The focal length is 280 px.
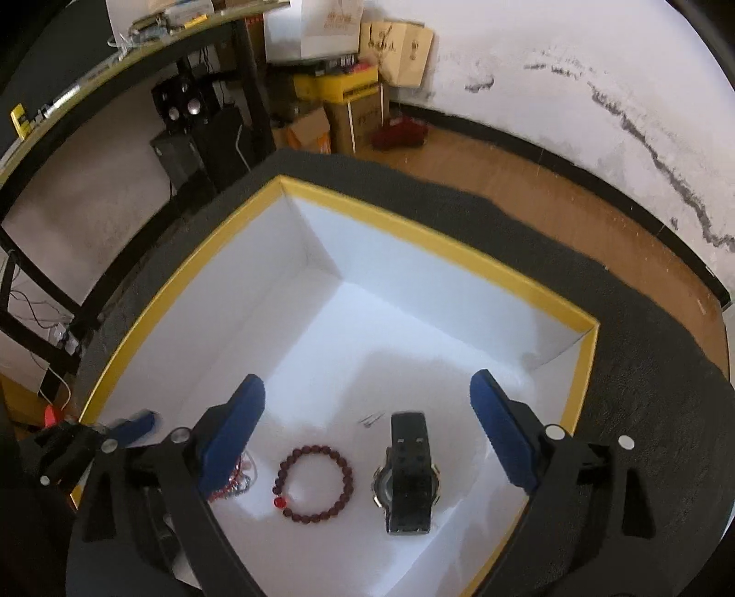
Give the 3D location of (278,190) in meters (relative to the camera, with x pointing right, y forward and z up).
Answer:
(-0.068, 0.191, 0.082)

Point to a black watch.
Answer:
[408,477]

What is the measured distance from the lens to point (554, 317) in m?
0.133

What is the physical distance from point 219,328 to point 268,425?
88mm

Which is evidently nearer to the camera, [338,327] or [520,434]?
[520,434]

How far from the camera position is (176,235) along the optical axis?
12.68 inches

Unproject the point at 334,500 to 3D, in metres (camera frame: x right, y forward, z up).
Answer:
(-0.026, 0.169, -0.148)

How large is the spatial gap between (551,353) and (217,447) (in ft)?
0.626

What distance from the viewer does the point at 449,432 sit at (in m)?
0.191

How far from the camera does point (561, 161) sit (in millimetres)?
1004

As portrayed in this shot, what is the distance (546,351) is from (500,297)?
0.056 m

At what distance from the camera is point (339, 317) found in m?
0.244

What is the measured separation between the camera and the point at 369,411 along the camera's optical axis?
0.668 ft

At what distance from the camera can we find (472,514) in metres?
0.136

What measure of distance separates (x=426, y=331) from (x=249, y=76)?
77.8 centimetres

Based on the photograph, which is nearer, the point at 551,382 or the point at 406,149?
the point at 551,382

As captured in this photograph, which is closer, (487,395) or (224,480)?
(224,480)

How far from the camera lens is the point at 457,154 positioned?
3.707 feet

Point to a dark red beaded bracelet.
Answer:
(314, 483)
